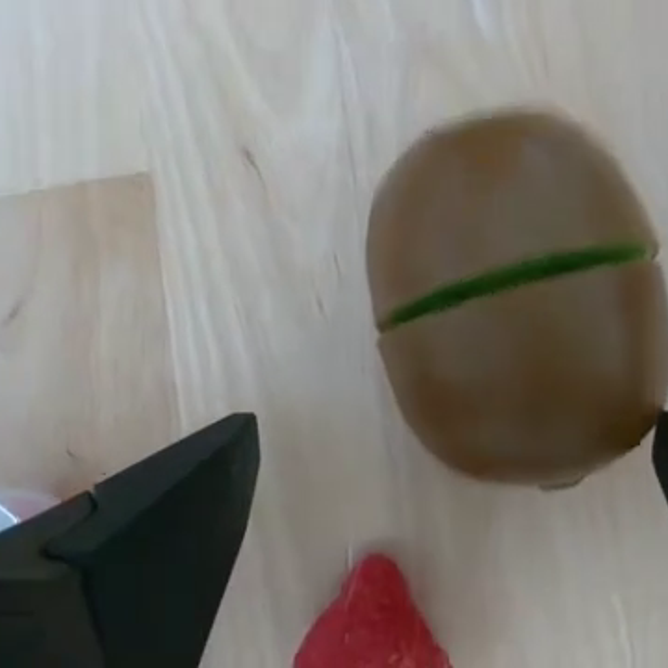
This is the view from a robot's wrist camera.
The red strawberry at (368, 633): offset from the fingertips, in the hand frame?
a. left 0.7 inches, then up 1.3 inches, then back 0.5 inches b. left 0.7 inches, then down 1.3 inches, then back 0.5 inches
b
How far do the arm's fingertips sit from the brown round fruit at (561, 353) in inches?
1.0 inches.
